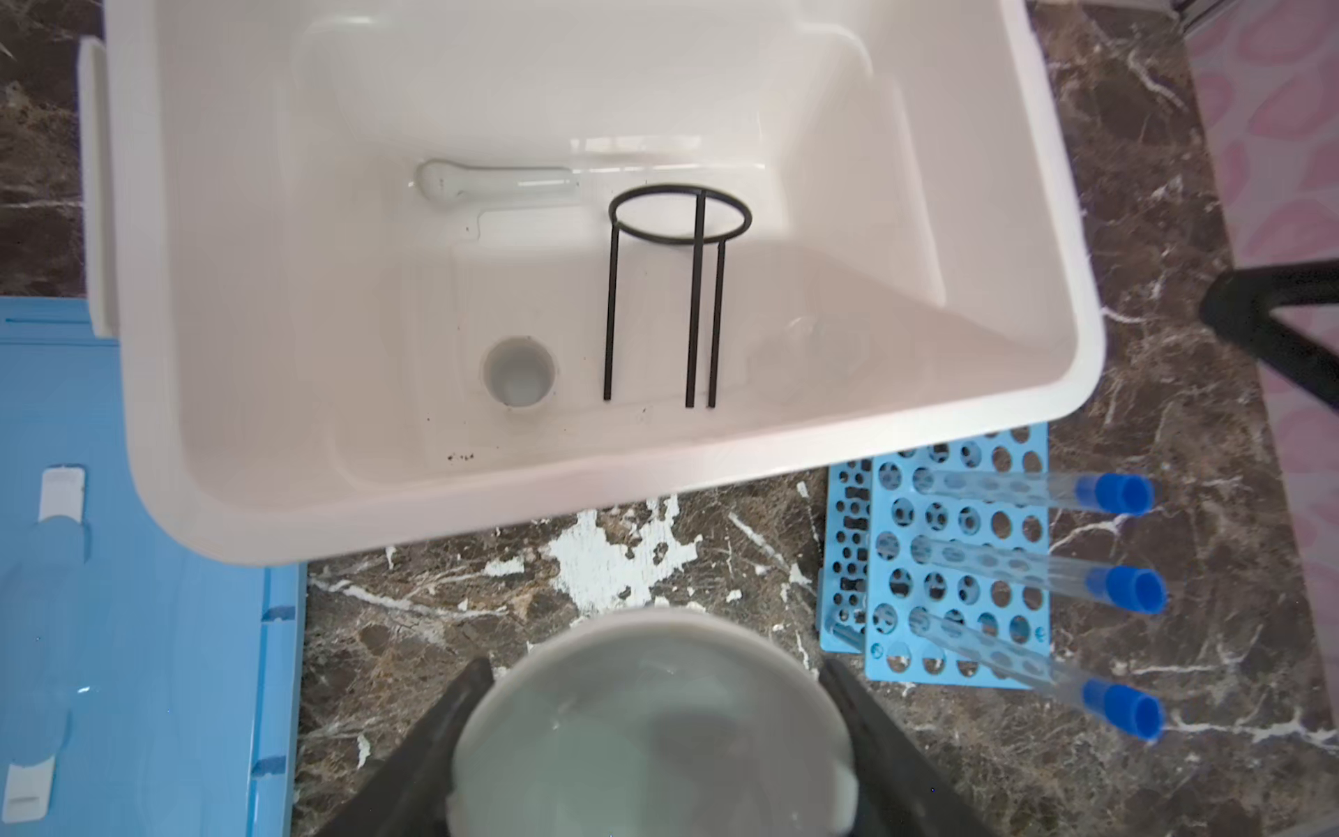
Input: What's the grasp width for the white cup located at (517,371)?
A: 39 mm
B: 63 mm
C: 24 mm
Output: A
Input: Compare the depth of the white cup located at (517,371) and the white pestle located at (500,183). Which is farther?
A: the white cup
B: the white pestle
Output: B
Input: At what distance from the camera does the white box located at (1044,217) appear?
A: 779 mm
B: 301 mm
C: 484 mm
D: 187 mm
Output: D
